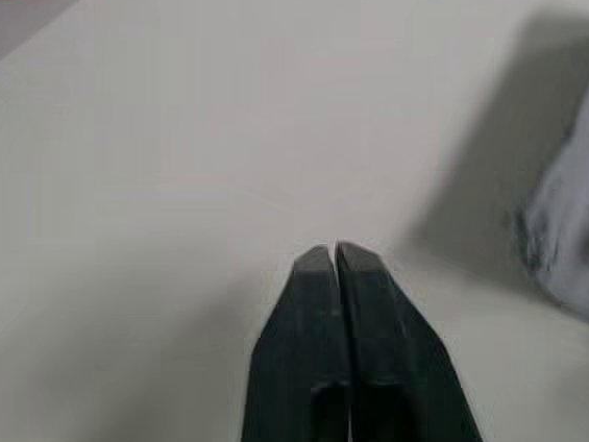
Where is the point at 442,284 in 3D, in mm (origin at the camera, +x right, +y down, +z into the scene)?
(52, 22, 145)

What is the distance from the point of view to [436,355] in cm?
6.2

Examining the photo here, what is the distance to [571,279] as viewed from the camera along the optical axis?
140mm

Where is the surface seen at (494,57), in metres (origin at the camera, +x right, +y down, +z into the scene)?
(0.095, -0.078, 0.194)

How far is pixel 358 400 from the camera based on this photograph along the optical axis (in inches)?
2.43

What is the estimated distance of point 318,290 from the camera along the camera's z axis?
0.073 meters

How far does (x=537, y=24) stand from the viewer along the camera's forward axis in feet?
0.653

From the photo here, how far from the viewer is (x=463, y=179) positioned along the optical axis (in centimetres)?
16.3

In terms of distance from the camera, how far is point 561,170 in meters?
0.125

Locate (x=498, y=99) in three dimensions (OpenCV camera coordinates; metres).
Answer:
(0.090, -0.054, 0.181)

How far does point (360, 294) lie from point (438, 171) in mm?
112

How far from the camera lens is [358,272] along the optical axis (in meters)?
0.077

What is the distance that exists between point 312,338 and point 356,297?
1.2 centimetres

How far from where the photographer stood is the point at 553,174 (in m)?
0.127

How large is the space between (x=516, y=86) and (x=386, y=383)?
0.569ft
